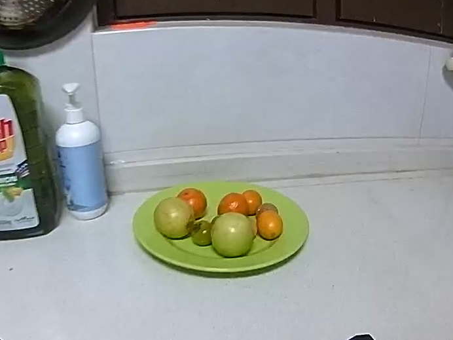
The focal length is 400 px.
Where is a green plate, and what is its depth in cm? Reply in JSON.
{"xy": [179, 252], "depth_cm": 45.4}
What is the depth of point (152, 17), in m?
0.576
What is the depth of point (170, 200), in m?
0.485
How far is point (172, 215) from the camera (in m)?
0.474
